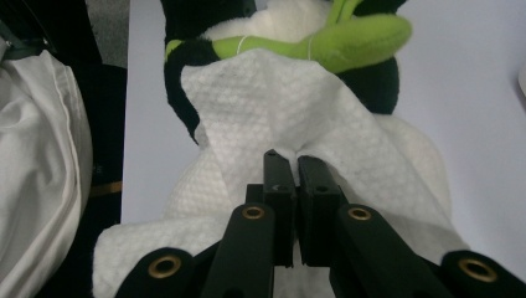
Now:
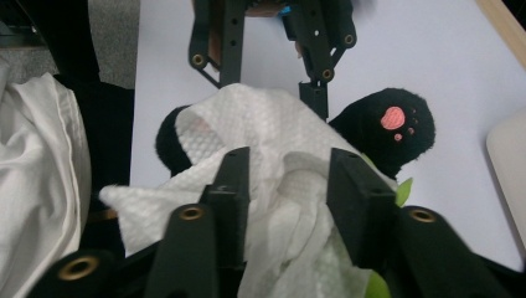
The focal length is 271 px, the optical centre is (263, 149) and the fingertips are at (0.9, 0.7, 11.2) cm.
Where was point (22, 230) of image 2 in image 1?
[19, 195]
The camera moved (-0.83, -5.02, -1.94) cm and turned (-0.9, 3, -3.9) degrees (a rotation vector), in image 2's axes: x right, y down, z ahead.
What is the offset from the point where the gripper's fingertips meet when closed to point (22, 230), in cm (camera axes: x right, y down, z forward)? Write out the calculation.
In image 1: (19, 195)
Lens distortion: small
With the camera's turn undone = (19, 195) rotated by (0.9, -3, 3.9) degrees = (-10, 175)
Parallax in y = 175 - 230 = -55 px
Pixels from centre = 175 - 149 = 26 px
Depth = (focal length · move down - pixels from centre · move ahead) / parallax = (271 · (-5.02) - 26 · (-1.94)) / (-55) = (-1360.42 - (-50.44)) / (-55) = -1309.98 / (-55) = 23.8 cm
Right of the camera ≈ -21.3 cm
Down from the camera ≈ 7.2 cm
Offset = (right, down, depth) - fingertips = (-21.3, 7.2, 23.8) - (0.9, 0.7, 11.2) = (-22.2, 6.5, 12.6) cm
Between the fingers? no
